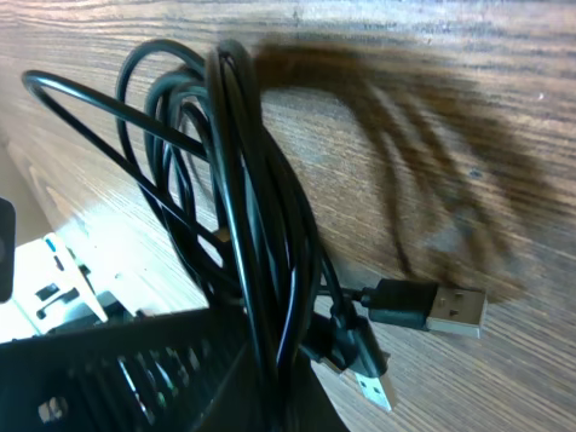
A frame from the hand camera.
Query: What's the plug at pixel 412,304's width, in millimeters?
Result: Around 13 millimeters across.
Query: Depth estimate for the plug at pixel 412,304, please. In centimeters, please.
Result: 10.9 centimeters or so.
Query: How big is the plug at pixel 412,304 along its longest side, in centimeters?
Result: About 3.3 centimeters.
